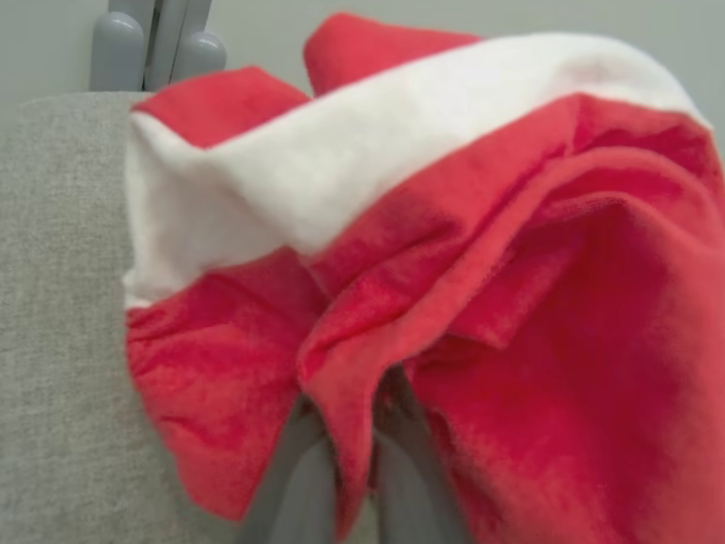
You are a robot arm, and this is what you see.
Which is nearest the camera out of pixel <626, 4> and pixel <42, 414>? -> pixel <42, 414>
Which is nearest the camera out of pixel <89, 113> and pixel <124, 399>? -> pixel <124, 399>
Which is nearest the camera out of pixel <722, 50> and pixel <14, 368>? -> pixel <14, 368>
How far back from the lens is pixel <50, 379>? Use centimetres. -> 11.4 centimetres
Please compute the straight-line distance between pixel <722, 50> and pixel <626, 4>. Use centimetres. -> 18.3 centimetres
